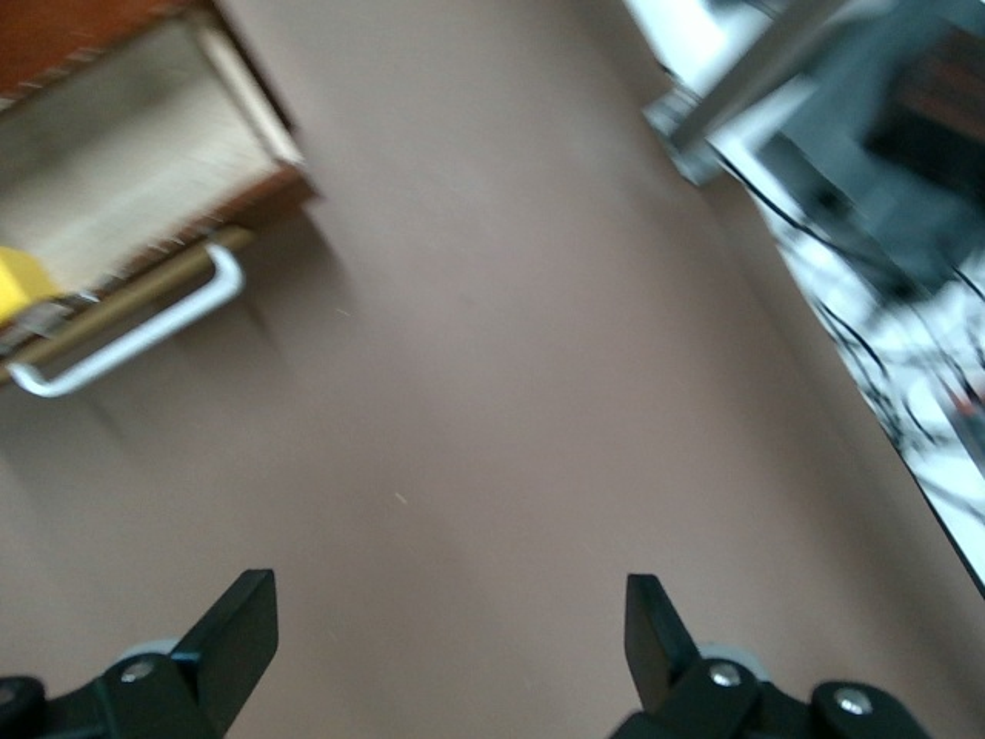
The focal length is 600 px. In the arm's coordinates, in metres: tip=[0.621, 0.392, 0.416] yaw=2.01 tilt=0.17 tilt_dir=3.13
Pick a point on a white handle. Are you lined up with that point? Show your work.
White handle: at (223, 285)
Spot straight below the gripper: (449, 450)
Error right in the picture ≈ -0.161 m
Error up in the picture ≈ 0.134 m
Picture right, in the arm's axes = (cos(yaw), sin(yaw)) = (cos(2.01), sin(2.01)) = (-0.425, 0.905)
Picture up, in the arm's axes = (-sin(yaw), cos(yaw)) = (-0.905, -0.425)
Move = error right × picture right + error up × picture up = -0.161 × (-0.425, 0.905) + 0.134 × (-0.905, -0.425) = (-0.053, -0.203) m
Goal = tip + move = (0.621, 0.392) + (-0.053, -0.203) = (0.568, 0.189) m
Distance to move = √((-0.053)² + (-0.203)²) = 0.210 m
Lined up (within 0.02 m)? 0.210 ≥ 0.02, so no
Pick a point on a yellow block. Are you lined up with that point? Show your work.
Yellow block: at (25, 284)
Spot straight below the gripper: (449, 450)
Error right in the picture ≈ -0.282 m
Error up in the picture ≈ 0.131 m
Picture right, in the arm's axes = (cos(yaw), sin(yaw)) = (cos(2.01), sin(2.01)) = (-0.425, 0.905)
Picture up, in the arm's axes = (-sin(yaw), cos(yaw)) = (-0.905, -0.425)
Move = error right × picture right + error up × picture up = -0.282 × (-0.425, 0.905) + 0.131 × (-0.905, -0.425) = (0.001, -0.311) m
Goal = tip + move = (0.621, 0.392) + (0.001, -0.311) = (0.622, 0.081) m
Distance to move = √(0.001² + (-0.311)²) = 0.311 m
Lined up (within 0.02 m)? 0.311 ≥ 0.02, so no
